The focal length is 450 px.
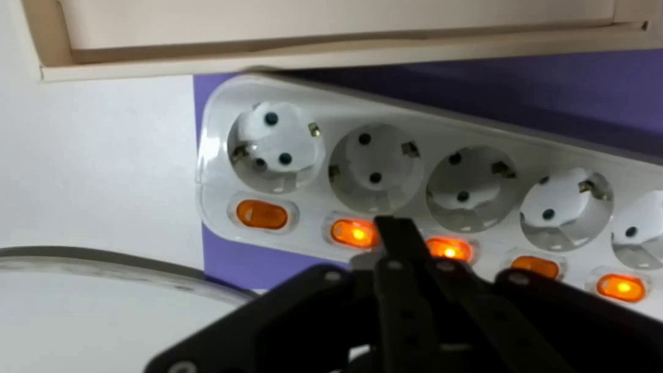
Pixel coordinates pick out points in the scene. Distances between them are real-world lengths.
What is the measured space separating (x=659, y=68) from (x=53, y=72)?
0.27 meters

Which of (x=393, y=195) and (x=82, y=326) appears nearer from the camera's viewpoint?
(x=393, y=195)

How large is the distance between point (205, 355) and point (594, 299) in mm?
95

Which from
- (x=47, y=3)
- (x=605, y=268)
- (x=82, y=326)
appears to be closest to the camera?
(x=47, y=3)

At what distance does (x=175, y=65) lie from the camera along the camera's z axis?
184 millimetres

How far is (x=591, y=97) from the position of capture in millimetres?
219

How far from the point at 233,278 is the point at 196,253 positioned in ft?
0.08

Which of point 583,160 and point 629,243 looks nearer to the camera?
point 583,160

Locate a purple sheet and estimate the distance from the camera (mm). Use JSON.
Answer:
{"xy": [502, 87], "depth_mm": 215}

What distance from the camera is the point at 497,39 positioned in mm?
192

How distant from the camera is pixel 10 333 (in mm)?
253

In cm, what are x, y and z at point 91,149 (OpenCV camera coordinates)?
(-11.9, -1.8, 21.8)

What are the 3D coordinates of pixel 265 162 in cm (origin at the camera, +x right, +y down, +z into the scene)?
(-3.0, -1.1, 20.2)

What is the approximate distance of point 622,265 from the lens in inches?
8.16

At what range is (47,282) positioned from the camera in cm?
24.2

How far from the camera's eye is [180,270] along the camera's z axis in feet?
0.80

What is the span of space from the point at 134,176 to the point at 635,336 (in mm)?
211

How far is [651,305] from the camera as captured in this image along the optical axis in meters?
0.22
